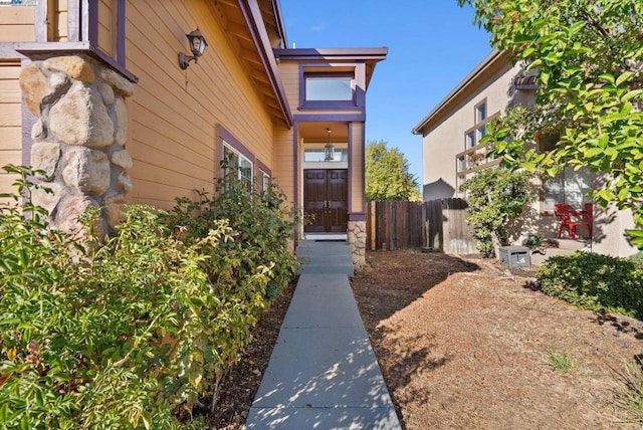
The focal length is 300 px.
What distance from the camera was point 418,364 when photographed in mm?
3068

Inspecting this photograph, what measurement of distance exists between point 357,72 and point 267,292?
5899 mm

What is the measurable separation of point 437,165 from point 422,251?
206 inches

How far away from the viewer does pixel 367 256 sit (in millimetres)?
9242

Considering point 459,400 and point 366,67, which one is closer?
point 459,400

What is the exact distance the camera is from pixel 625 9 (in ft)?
9.64

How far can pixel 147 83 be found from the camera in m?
2.45

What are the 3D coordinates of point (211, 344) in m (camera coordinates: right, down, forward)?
(-0.72, 0.85, 1.95)

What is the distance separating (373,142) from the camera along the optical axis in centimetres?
2380

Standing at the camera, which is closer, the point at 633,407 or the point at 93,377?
the point at 93,377

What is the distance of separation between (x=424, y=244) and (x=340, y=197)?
3.85 m

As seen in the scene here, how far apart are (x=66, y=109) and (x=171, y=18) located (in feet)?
5.83

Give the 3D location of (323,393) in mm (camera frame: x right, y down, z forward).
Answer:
(13, 1504, 2498)

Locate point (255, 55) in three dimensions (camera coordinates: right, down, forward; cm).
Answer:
(-106, -257, 478)

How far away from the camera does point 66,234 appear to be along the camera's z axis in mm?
1449

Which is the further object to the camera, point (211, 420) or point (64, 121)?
point (211, 420)

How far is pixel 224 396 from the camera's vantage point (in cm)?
253

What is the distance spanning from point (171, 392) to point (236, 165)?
338 centimetres

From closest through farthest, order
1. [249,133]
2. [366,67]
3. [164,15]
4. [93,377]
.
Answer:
[93,377]
[164,15]
[249,133]
[366,67]

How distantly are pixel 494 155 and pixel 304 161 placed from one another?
24.6ft

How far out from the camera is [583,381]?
276cm

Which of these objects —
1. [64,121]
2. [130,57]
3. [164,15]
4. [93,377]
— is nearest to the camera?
[93,377]

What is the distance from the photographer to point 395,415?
2.23 metres
